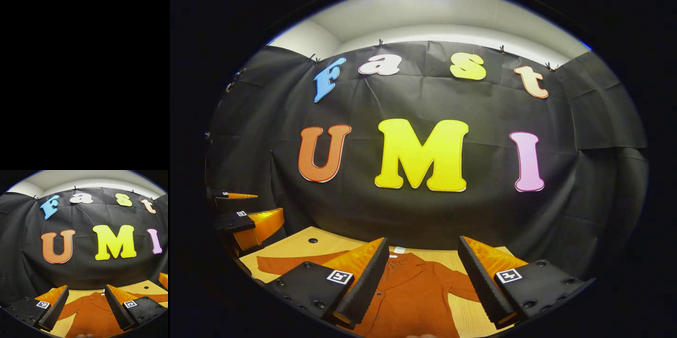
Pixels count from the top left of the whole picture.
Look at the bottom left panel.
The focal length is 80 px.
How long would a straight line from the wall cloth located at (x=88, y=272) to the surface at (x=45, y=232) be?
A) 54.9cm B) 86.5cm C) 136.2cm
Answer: A
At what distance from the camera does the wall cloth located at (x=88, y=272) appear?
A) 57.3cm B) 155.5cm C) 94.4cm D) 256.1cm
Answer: A
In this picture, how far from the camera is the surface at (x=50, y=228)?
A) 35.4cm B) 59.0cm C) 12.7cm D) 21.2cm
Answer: B
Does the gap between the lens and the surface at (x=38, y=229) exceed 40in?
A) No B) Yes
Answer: A
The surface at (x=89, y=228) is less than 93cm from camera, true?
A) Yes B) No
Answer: A
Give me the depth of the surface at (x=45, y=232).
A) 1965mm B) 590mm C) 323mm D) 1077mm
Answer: B
